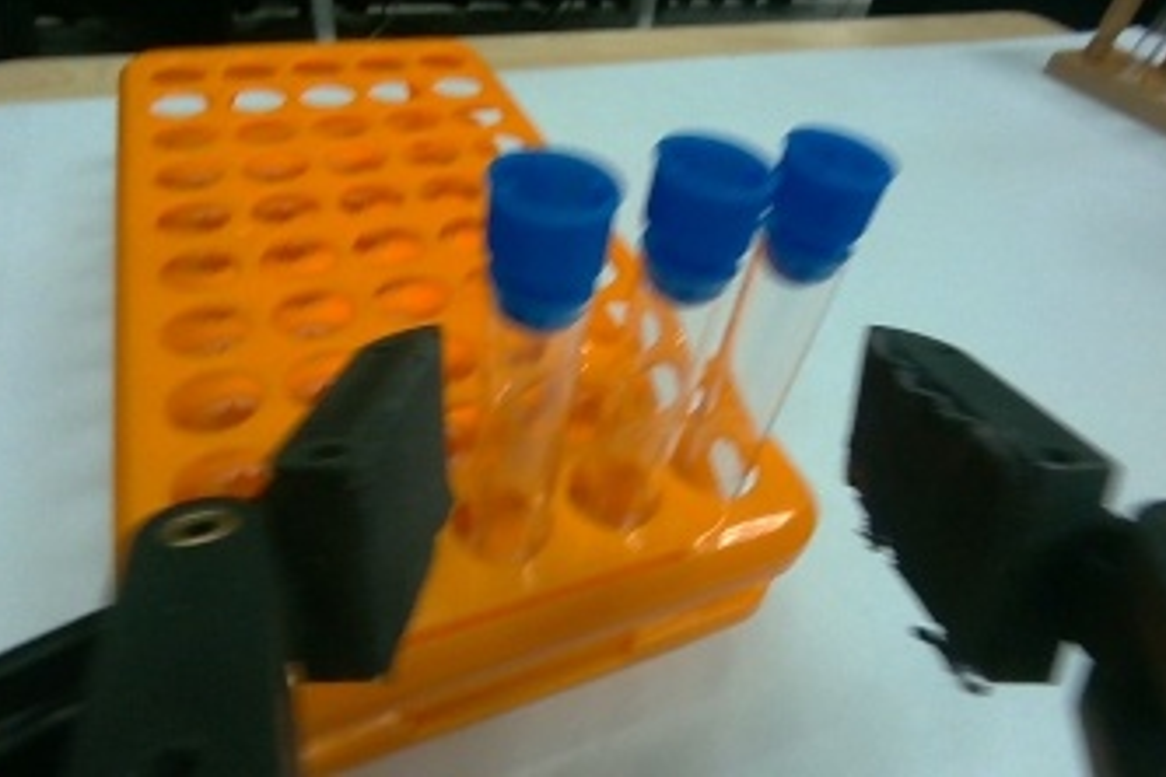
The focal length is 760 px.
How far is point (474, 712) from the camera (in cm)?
14.7
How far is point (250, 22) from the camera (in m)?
1.886
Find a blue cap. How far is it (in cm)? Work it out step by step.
Location: (551, 194)
Opposite edges: (553, 152), (553, 327)
Apparent span = 327 − 152 = 175 px
Physical span ≈ 2.2 cm
Distance = focal length × physical span / apparent span = 760 × 2.2 / 175 = 9.6 cm
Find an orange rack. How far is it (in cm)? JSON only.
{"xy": [306, 155], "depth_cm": 22.5}
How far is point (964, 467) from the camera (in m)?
0.075
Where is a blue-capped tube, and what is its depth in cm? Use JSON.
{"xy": [835, 173], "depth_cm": 10.8}
